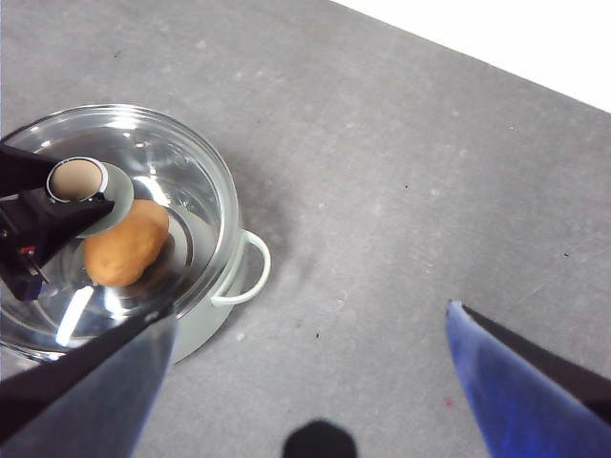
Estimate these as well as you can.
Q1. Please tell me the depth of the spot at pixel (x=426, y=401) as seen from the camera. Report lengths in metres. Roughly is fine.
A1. Approximately 0.47 metres.

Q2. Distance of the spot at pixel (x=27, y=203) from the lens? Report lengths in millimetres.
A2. I'd say 294 millimetres.

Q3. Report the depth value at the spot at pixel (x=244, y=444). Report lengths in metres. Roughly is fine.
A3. Maybe 0.43 metres.

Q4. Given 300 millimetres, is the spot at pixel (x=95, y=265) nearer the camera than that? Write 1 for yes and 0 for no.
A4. 0

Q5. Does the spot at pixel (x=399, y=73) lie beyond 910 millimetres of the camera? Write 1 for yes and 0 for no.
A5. 0

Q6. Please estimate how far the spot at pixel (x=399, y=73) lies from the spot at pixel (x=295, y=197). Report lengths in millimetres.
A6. My estimate is 279 millimetres.

